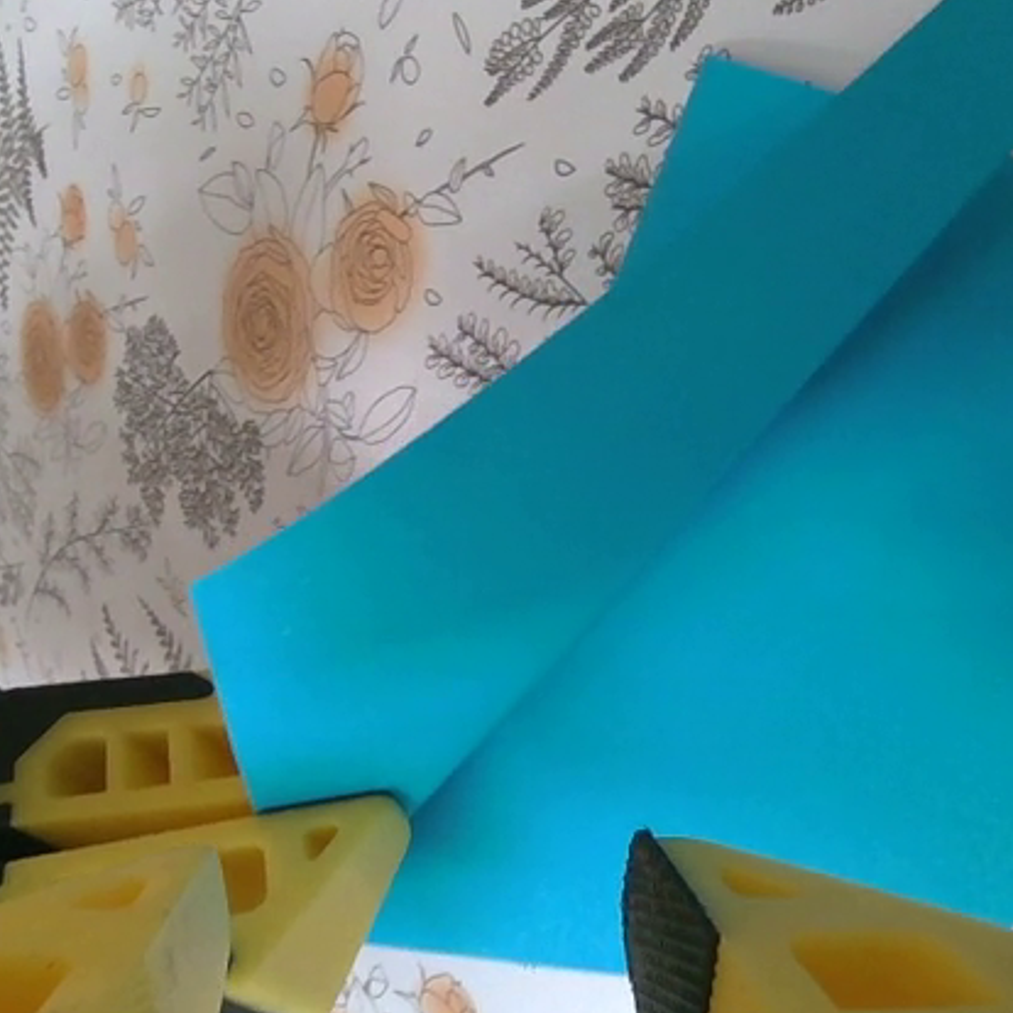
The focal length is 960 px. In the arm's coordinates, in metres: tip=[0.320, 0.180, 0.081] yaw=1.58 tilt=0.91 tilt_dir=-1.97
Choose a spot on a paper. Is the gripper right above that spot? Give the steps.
Paper: at (806, 571)
Going straight down, the gripper lands at: (783, 728)
Gap right in the picture ≈ 0.002 m
Gap up in the picture ≈ 0.023 m
Picture right, in the arm's axes = (cos(yaw), sin(yaw)) = (cos(1.58), sin(1.58)) = (-0.009, 1.000)
Picture up, in the arm's axes = (-sin(yaw), cos(yaw)) = (-1.000, -0.009)
Move = gap right · picture right + gap up · picture up = 0.002 · (-0.009, 1.000) + 0.023 · (-1.000, -0.009) = (-0.023, 0.002) m
Target = tip + move = (0.320, 0.180) + (-0.023, 0.002) = (0.297, 0.182) m
Length of the move = √((-0.023)² + 0.002²) = 0.023 m
Lined up (within 0.02 m)? 0.023 ≥ 0.02, so no
